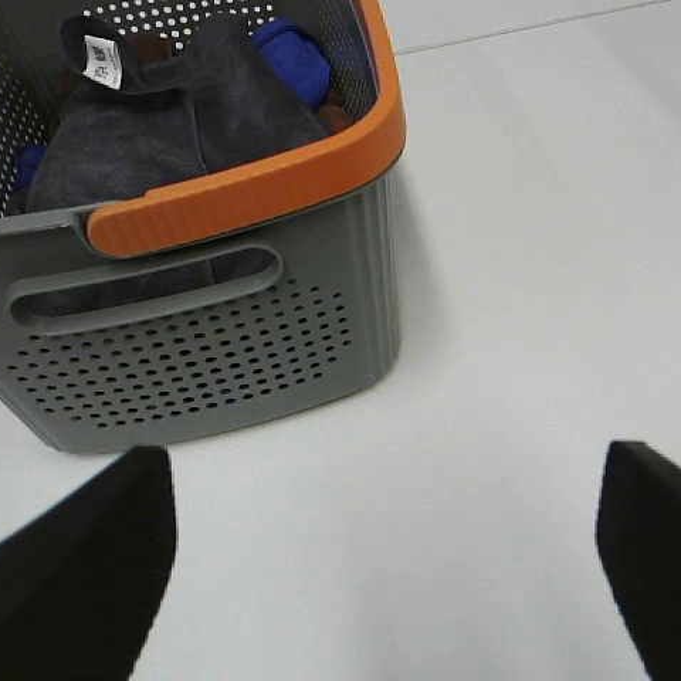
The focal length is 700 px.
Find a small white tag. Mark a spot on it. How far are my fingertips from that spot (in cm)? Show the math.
Where the fingertips would meet: at (384, 493), depth: about 12.1 cm
Small white tag: at (102, 60), depth: about 48.2 cm
Forward = object depth - fingertip depth = 48.2 - 12.1 = 36.1 cm
Right of the fingertips: about -19.2 cm
Down from the fingertips: about -20.2 cm
Straight-line distance = sqrt(forward^2 + right^2 + down^2) = sqrt(36.1^2 + (-19.2)^2 + (-20.2)^2) = 45.6 cm
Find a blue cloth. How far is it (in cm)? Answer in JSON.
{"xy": [295, 51], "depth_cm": 54.5}
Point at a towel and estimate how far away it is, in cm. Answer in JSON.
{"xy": [159, 134], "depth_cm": 48.6}
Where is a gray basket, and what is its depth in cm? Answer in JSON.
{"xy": [219, 356], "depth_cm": 36.8}
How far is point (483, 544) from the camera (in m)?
0.370
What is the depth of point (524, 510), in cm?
38.0
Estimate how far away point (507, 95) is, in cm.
64.8
